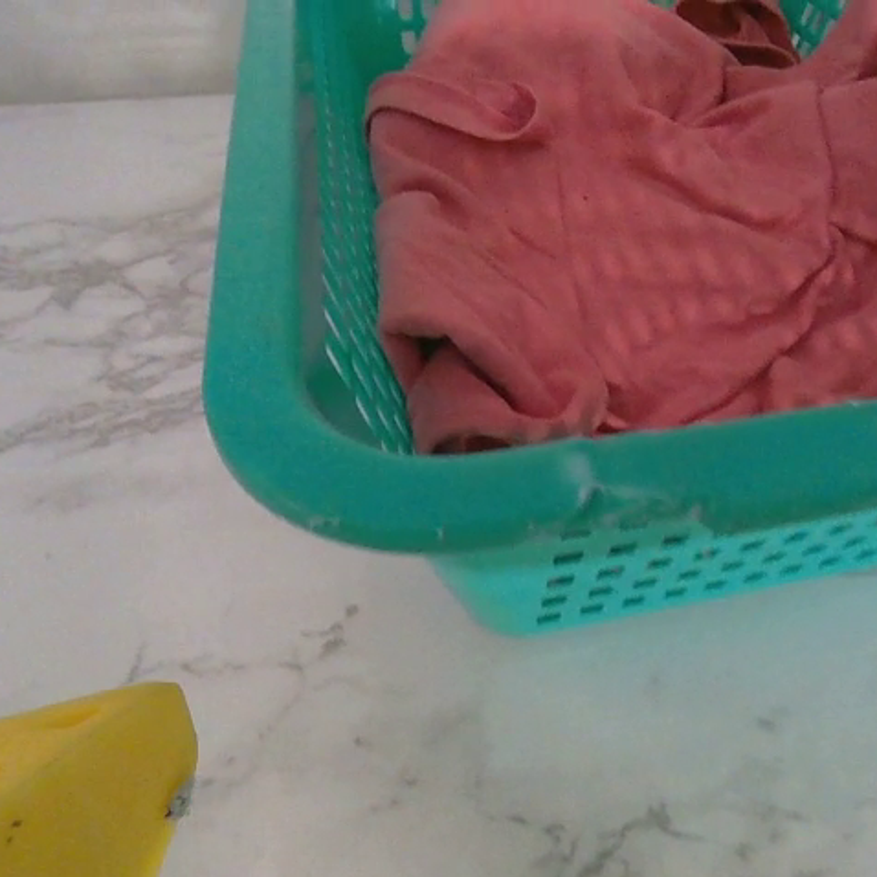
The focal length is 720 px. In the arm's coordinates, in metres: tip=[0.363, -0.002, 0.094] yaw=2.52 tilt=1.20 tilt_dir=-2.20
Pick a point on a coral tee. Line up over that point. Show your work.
Coral tee: at (692, 221)
Going straight down, the gripper lands: below the picture
Offset right in the picture: about 0.054 m
Offset up in the picture: about 0.213 m
Picture right, in the arm's axes = (cos(yaw), sin(yaw)) = (cos(2.52), sin(2.52)) = (-0.813, 0.582)
Picture up, in the arm's axes = (-sin(yaw), cos(yaw)) = (-0.582, -0.813)
Move = offset right * picture right + offset up * picture up = 0.054 * (-0.813, 0.582) + 0.213 * (-0.582, -0.813) = (-0.168, -0.142) m
Goal = tip + move = (0.363, -0.002) + (-0.168, -0.142) = (0.195, -0.144) m
Distance to move = sqrt((-0.168)^2 + (-0.142)^2) = 0.220 m
Lined up before the move (within 0.02 m)? 0.220 >= 0.02, so no
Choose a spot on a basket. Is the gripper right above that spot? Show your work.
Basket: at (507, 498)
Going straight down, the gripper lands: below the picture
Offset right in the picture: about -0.006 m
Offset up in the picture: about 0.018 m
Picture right, in the arm's axes = (cos(yaw), sin(yaw)) = (cos(2.52), sin(2.52)) = (-0.813, 0.582)
Picture up, in the arm's axes = (-sin(yaw), cos(yaw)) = (-0.582, -0.813)
Move = offset right * picture right + offset up * picture up = -0.006 * (-0.813, 0.582) + 0.018 * (-0.582, -0.813) = (-0.006, -0.018) m
Goal = tip + move = (0.363, -0.002) + (-0.006, -0.018) = (0.357, -0.020) m
Distance to move = sqrt((-0.006)^2 + (-0.018)^2) = 0.019 m
Lined up (within 0.02 m)? 0.019 < 0.02, so yes
